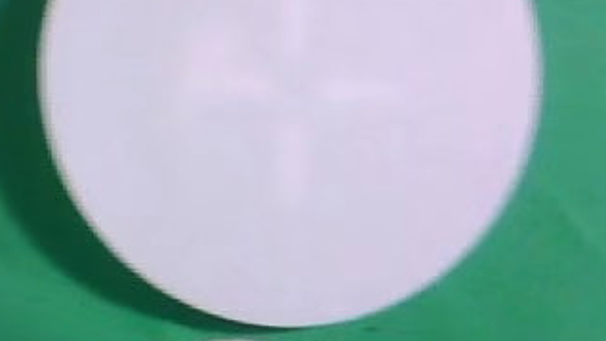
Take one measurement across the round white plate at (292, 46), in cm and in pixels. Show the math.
True size ≈ 12.3 cm
Edge pixels: (40, 73), (540, 73)
Size in the image = 540 - 40 = 500 px
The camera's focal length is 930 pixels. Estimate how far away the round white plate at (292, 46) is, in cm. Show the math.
Depth = focal length · true size / size in the image = 930 · 12.3 / 500 = 22.9 cm
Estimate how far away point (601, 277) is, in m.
0.237
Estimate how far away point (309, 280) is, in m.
0.240
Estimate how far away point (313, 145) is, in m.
0.235
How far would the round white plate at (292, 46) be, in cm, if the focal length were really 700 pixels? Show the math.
Depth = focal length · true size / size in the image = 700 · 12.3 / 500 = 17.2 cm
